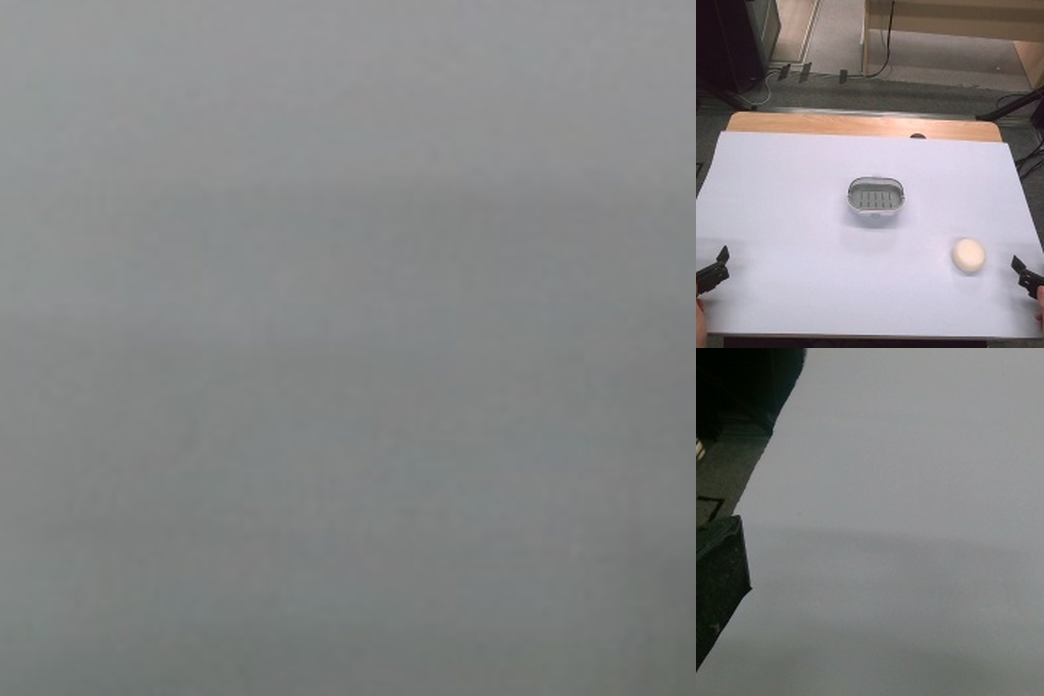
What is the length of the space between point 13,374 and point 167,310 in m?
0.02

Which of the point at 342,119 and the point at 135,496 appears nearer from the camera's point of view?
the point at 135,496

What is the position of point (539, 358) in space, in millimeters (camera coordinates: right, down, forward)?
(21, 1, 135)

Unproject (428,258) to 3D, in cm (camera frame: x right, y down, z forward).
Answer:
(0.9, -1.1, 14.3)

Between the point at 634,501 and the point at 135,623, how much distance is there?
0.174 ft

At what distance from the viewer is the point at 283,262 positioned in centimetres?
14.4

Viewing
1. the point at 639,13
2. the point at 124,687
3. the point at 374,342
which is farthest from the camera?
the point at 639,13

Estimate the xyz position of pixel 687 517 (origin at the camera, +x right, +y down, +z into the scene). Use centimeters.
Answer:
(3.4, 1.7, 12.4)

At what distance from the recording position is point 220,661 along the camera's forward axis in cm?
11.7

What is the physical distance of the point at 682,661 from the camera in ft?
0.38

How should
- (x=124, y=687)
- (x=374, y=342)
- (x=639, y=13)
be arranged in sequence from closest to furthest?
(x=124, y=687)
(x=374, y=342)
(x=639, y=13)

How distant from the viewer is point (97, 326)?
13.9cm

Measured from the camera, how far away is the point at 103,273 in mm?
143

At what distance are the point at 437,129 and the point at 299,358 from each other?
0.04 m

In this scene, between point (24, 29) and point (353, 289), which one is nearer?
point (353, 289)

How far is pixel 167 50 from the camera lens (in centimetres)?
16.5

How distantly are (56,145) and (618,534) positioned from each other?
88mm

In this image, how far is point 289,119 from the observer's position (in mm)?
157

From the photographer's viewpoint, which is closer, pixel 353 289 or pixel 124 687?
pixel 124 687

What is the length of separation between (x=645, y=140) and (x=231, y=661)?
8.4cm

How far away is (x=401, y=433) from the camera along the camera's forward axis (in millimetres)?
130

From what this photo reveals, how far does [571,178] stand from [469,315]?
0.082ft

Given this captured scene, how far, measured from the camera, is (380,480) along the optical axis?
12.8 centimetres
